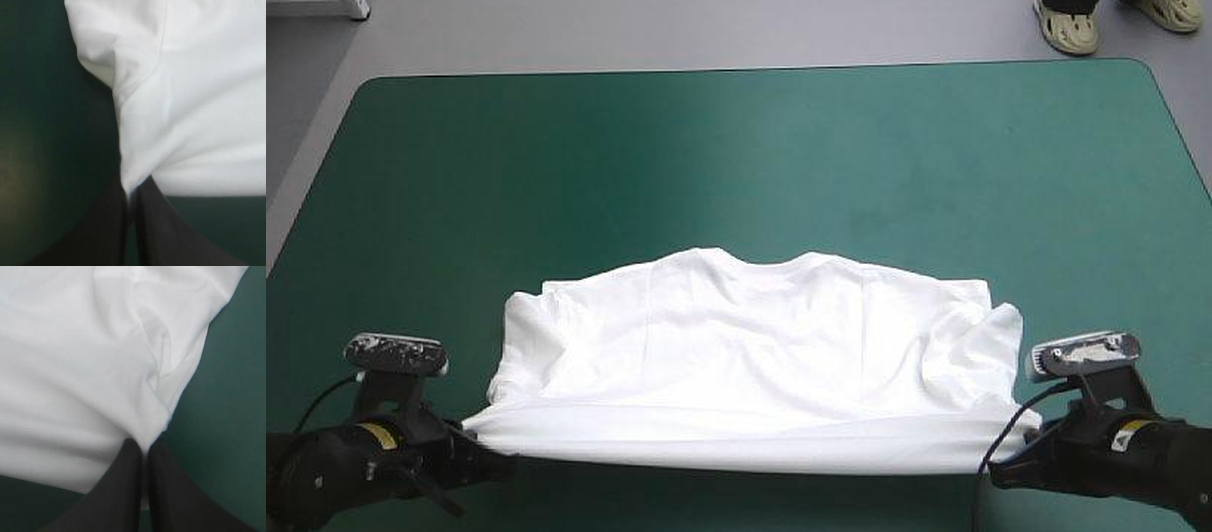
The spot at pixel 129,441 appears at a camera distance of 11.5 cm.
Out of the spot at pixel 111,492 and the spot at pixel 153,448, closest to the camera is the spot at pixel 111,492.
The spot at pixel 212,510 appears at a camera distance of 7.0 cm.
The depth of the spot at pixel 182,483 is 8.5 cm.
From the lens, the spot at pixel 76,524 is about 6.5 cm away.
